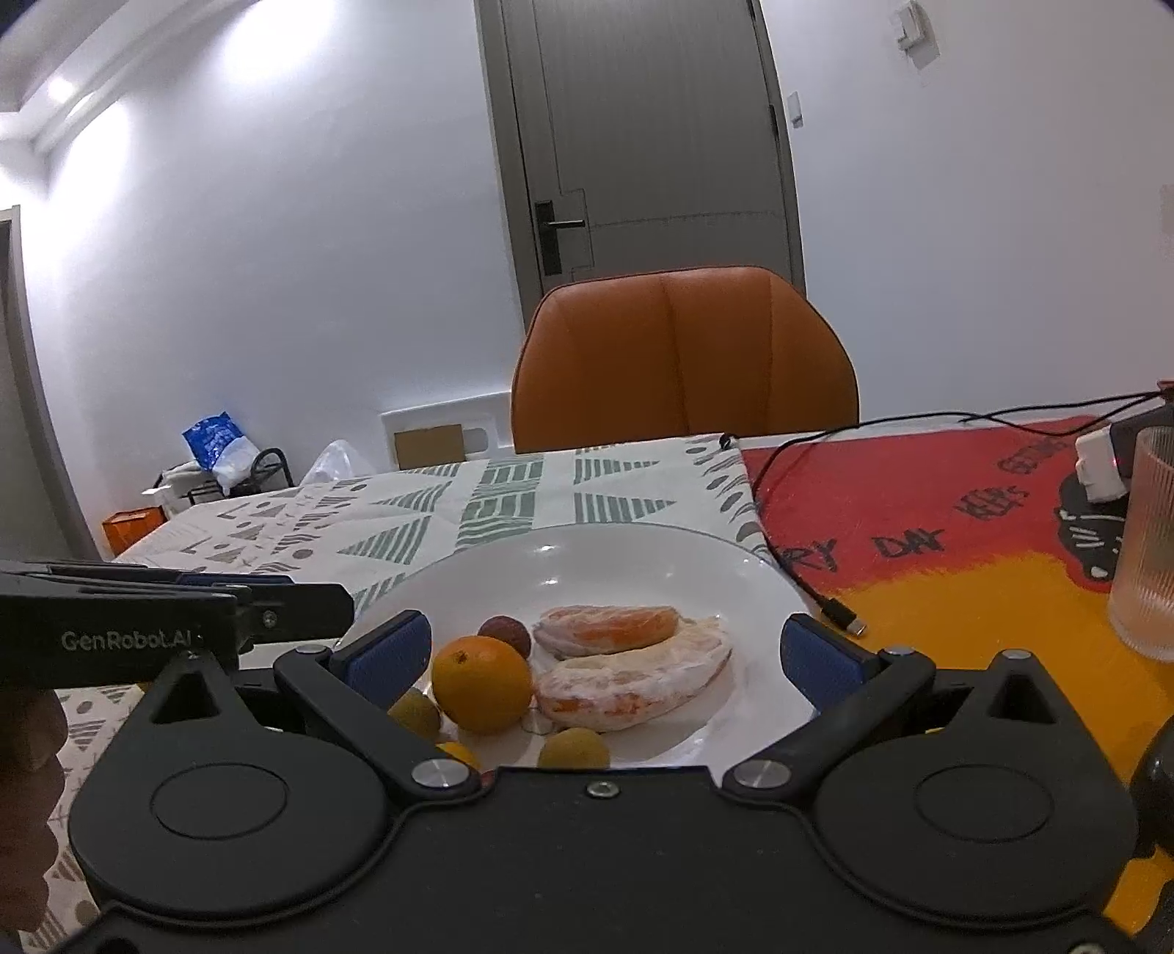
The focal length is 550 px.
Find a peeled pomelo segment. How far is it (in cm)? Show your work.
Location: (569, 630)
Edges: (533, 636), (680, 619)
Apparent span = sqrt((680 - 533)^2 + (636 - 619)^2) = 148 px
Real span ≈ 6.8 cm
Depth = focal length * real span / apparent span = 550 * 6.8 / 148 = 25.3 cm
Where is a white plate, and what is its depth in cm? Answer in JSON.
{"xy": [596, 564], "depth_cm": 28.4}
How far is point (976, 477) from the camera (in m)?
0.365
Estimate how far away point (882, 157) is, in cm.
89.4
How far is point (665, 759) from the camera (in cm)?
18.3
